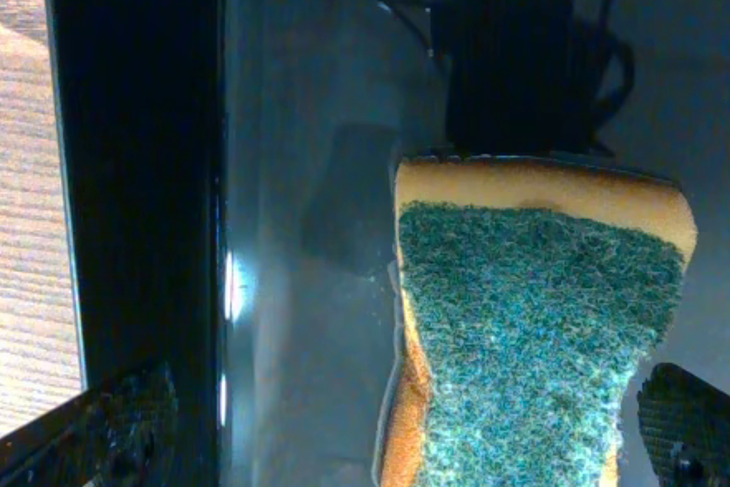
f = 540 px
the 3d offset from hand to the sponge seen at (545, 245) in hand frame
Reply in plain English.

0.024 m to the right, 0.023 m up and 0.011 m forward in the gripper frame.

